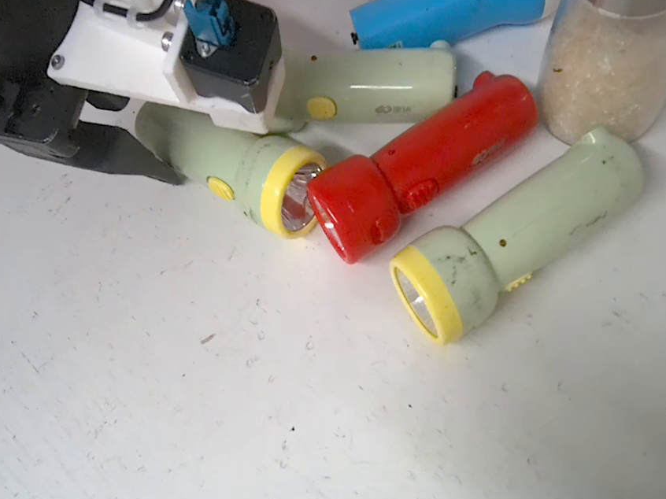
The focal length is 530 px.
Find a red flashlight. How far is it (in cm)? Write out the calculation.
Location: (364, 193)
Edges: (321, 228), (528, 89)
Size in the image = sqrt((528 - 321)**2 + (228 - 89)**2) = 249 px
Actual size ~ 12.3 cm
Distance from the camera = focal length * actual size / size in the image = 530 * 12.3 / 249 = 26.2 cm
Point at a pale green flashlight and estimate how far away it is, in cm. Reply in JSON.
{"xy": [254, 170], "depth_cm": 26.6}
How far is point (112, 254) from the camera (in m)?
0.316
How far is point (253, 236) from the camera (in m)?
0.302
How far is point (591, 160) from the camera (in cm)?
24.1
